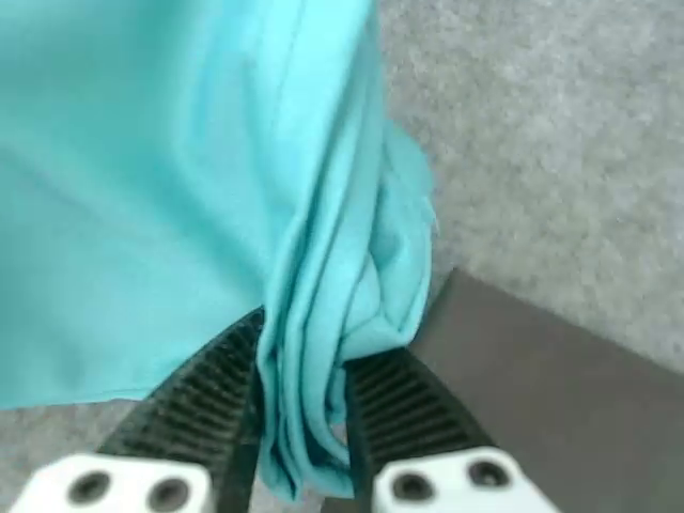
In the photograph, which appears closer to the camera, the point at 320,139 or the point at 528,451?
the point at 320,139

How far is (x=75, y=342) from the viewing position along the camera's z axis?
139 mm

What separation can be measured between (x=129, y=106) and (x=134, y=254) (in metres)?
0.039

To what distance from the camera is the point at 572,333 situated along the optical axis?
0.213 m

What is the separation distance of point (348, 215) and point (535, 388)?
0.492 ft

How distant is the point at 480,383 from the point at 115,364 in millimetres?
145

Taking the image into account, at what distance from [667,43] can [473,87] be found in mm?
83

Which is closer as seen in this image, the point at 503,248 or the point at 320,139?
the point at 320,139

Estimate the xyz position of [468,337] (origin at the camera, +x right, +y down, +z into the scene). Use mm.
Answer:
(56, 37, 204)

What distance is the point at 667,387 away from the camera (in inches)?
8.79

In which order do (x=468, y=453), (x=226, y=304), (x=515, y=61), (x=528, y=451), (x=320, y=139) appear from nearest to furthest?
1. (x=468, y=453)
2. (x=320, y=139)
3. (x=226, y=304)
4. (x=515, y=61)
5. (x=528, y=451)

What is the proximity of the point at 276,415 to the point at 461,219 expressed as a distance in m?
0.120

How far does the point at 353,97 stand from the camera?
4.31 inches

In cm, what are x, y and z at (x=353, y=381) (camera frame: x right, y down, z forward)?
(0.4, 2.8, 10.3)

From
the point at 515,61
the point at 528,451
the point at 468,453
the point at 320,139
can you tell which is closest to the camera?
the point at 468,453

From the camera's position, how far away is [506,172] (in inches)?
7.78

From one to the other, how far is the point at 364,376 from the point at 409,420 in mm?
16

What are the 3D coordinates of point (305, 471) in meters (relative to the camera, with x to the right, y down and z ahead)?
(-0.008, 0.054, 0.120)

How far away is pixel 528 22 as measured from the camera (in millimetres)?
188

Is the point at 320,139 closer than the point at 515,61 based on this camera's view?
Yes

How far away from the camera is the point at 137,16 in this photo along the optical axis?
0.120 metres

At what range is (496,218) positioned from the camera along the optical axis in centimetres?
20.1

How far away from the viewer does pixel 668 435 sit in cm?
22.8
